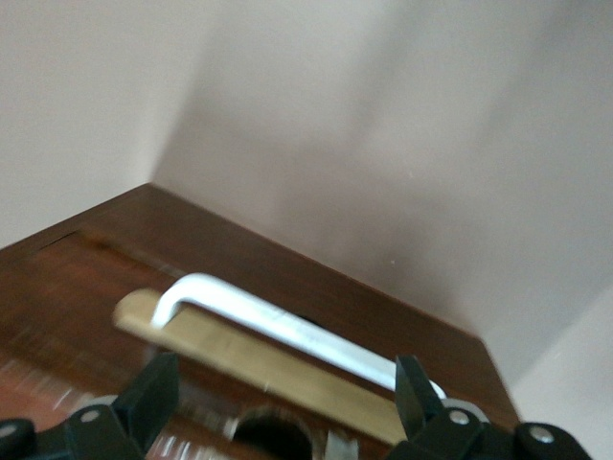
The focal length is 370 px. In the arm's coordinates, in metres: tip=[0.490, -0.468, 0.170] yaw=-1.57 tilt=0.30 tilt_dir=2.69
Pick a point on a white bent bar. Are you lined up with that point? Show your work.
White bent bar: pixel (201, 289)
Spot straight below the gripper: (295, 341)
Error right in the picture ≈ -0.046 m
Error up in the picture ≈ 0.026 m
Picture right, in the arm's axes = (cos(yaw), sin(yaw)) = (cos(-1.57), sin(-1.57)) = (0.001, -1.000)
Picture up, in the arm's axes = (-sin(yaw), cos(yaw)) = (1.000, 0.001)
Move = error right × picture right + error up × picture up = -0.046 × (0.001, -1.000) + 0.026 × (1.000, 0.001) = (0.026, 0.046) m
Goal = tip + move = (0.490, -0.468) + (0.026, 0.046) = (0.516, -0.422) m
Length of the move = √(0.026² + 0.046²) = 0.053 m
Lined up (within 0.02 m)? 0.053 ≥ 0.02, so no
